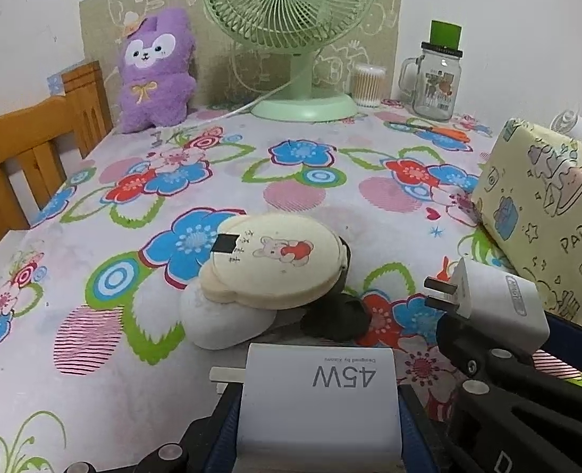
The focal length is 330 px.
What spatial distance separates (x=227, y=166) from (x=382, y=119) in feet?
0.913

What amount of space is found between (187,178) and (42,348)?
21.5cm

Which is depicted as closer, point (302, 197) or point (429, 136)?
point (302, 197)

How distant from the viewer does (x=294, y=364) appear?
110mm

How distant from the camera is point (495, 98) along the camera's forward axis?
62.7 cm

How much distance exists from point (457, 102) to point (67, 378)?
0.805 m

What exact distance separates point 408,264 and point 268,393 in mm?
147

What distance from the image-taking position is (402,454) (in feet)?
0.264

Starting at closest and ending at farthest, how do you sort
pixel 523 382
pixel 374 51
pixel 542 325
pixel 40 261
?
pixel 523 382
pixel 542 325
pixel 40 261
pixel 374 51

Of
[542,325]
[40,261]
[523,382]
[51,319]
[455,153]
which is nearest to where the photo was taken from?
[523,382]

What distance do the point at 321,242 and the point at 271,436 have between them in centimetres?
11.6

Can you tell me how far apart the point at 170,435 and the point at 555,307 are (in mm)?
235

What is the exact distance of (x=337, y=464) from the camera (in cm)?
8.4

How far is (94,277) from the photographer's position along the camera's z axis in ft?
0.700

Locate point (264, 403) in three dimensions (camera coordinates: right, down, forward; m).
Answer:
(-0.009, 0.055, 0.099)

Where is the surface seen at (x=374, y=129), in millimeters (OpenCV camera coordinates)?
(115, -156, 440)

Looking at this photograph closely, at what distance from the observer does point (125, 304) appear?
191mm

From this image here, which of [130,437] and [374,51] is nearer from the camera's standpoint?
[130,437]

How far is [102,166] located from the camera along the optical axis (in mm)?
386

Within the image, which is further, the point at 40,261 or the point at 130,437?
the point at 40,261

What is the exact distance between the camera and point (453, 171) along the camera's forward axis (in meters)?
0.340

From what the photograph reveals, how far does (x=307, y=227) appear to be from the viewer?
0.647 ft

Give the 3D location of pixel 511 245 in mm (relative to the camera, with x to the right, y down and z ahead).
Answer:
(165, -1, 208)
